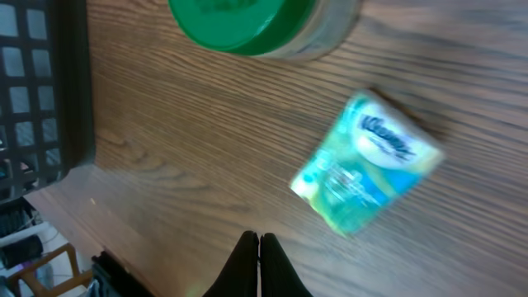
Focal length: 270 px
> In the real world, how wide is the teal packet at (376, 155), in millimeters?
About 50 mm.
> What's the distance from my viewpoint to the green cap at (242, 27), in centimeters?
About 10.4 cm.
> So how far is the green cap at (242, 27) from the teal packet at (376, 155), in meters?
About 0.091 m.
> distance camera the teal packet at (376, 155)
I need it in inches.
About 5.5 in.
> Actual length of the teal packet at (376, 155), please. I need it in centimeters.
About 7.3 cm.
